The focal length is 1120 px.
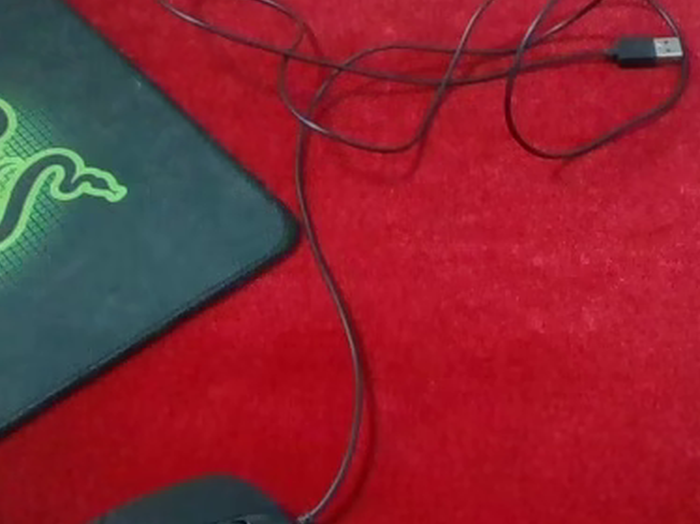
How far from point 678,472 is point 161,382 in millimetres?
191

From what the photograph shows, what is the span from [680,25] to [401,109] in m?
0.14

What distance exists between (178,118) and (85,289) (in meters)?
0.10

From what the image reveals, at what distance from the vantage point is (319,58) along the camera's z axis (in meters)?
0.54

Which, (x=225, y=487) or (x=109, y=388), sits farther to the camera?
(x=109, y=388)

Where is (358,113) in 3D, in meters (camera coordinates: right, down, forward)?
(0.004, -0.068, 0.515)

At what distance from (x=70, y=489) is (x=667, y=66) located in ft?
1.05

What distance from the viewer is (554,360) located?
42.2cm

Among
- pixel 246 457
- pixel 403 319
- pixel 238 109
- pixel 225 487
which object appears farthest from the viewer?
pixel 238 109

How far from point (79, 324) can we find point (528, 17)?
0.26m

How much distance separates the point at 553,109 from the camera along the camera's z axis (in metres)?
0.51

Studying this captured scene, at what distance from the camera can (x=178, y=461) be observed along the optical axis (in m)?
0.41

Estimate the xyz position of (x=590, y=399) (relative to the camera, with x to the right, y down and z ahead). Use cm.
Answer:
(8.8, 5.0, 41.0)

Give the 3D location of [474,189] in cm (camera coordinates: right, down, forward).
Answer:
(5.3, -3.1, 48.0)

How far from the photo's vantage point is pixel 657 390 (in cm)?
41.1

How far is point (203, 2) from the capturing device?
1.885ft

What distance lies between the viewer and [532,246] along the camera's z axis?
45.8 centimetres

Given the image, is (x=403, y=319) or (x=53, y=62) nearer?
(x=403, y=319)

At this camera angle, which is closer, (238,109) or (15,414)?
(15,414)

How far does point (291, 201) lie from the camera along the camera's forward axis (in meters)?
0.48

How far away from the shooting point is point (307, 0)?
0.57 metres

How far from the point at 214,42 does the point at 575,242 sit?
8.27 inches

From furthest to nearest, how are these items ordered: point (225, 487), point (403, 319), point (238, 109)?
point (238, 109)
point (403, 319)
point (225, 487)
